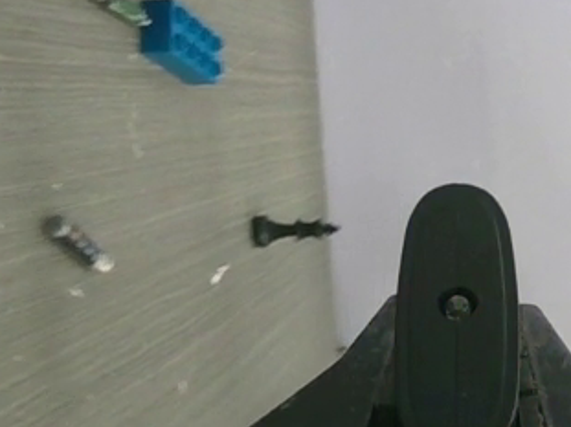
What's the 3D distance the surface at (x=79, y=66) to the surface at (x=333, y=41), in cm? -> approx. 45.0 centimetres
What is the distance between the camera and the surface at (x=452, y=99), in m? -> approx. 0.802 metres
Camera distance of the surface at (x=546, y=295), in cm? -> approx. 80.2 centimetres
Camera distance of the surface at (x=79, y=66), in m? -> approx. 0.416 metres
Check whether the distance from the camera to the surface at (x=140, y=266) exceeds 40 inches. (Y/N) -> N
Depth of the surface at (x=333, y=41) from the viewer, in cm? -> approx. 82.7 centimetres
